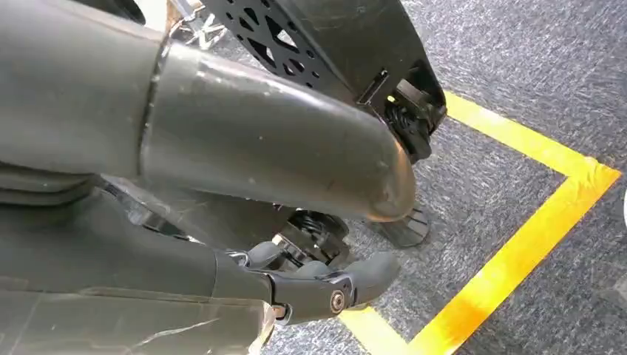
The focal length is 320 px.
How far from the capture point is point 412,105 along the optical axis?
280 mm

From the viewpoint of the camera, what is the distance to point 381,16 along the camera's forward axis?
233mm

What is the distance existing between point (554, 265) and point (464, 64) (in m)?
0.336

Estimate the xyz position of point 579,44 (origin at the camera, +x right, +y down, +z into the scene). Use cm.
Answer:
(38.9, -19.9, 46.4)

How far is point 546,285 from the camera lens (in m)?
0.365

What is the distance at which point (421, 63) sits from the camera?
26.3cm

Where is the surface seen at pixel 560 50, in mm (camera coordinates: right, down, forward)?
(369, -193, 473)

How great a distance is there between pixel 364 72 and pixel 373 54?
0.015m

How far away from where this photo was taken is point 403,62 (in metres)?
0.256

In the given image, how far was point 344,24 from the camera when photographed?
0.225 metres

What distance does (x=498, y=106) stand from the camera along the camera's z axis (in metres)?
0.483

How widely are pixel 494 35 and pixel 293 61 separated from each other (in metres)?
0.446

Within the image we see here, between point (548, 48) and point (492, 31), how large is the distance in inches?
3.64

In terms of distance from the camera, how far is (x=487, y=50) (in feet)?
1.722

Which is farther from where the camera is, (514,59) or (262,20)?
(514,59)

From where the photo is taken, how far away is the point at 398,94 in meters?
0.274

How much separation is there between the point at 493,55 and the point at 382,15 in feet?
1.254

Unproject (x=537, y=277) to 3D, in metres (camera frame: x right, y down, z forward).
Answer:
(0.262, 0.115, 0.371)

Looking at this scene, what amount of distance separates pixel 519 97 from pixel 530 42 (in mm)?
102
